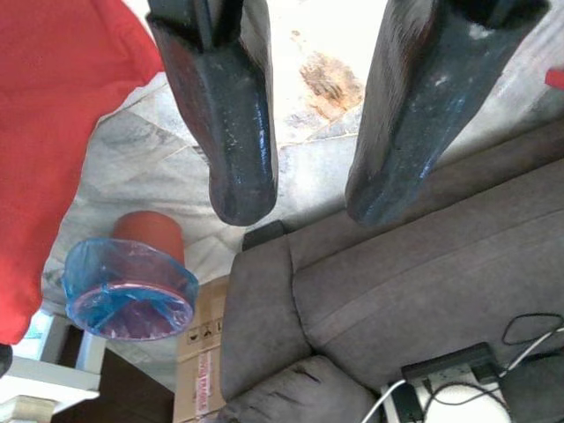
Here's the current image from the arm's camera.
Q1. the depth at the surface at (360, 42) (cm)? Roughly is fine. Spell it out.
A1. sixty-nine centimetres

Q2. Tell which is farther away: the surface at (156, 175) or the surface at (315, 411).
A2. the surface at (156, 175)

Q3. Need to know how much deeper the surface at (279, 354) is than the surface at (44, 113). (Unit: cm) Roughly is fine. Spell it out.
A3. thirty-four centimetres

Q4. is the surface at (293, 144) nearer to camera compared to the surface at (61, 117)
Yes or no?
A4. no

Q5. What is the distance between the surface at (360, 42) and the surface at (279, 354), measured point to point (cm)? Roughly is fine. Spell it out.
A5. sixty-seven centimetres

